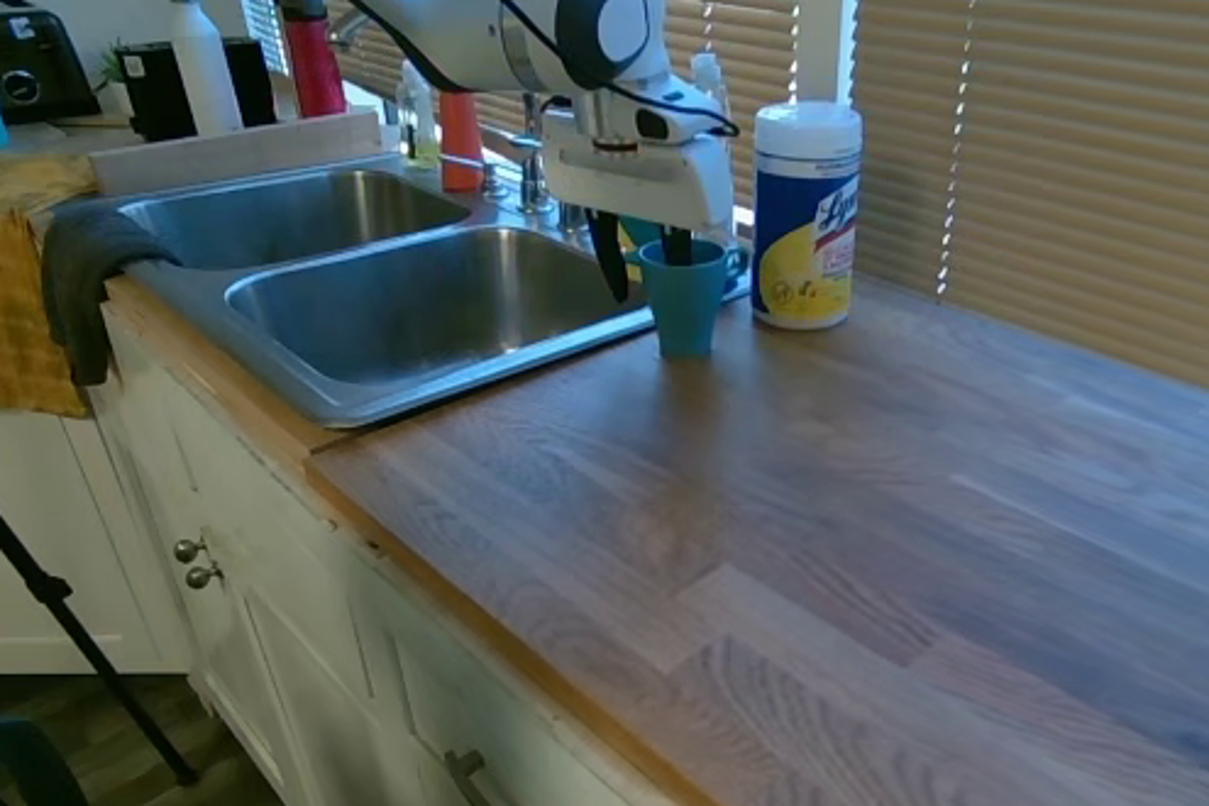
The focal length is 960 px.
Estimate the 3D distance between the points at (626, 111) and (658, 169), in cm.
5.8
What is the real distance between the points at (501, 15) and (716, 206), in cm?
22.2
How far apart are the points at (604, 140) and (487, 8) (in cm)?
16.2
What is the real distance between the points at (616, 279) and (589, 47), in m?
0.281
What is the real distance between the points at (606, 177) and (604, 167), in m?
0.009
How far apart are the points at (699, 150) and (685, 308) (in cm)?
16.7
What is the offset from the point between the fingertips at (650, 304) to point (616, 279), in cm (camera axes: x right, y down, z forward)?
-3.3, -2.4, 0.0
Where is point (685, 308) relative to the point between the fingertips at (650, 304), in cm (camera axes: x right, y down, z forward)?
3.4, 0.9, -2.5
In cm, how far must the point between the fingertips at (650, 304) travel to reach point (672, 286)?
5.2
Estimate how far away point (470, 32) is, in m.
0.691
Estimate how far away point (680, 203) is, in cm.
82.1
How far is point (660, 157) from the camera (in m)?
0.805
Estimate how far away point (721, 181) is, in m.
0.804
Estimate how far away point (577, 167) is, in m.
0.873
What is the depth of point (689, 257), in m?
0.876
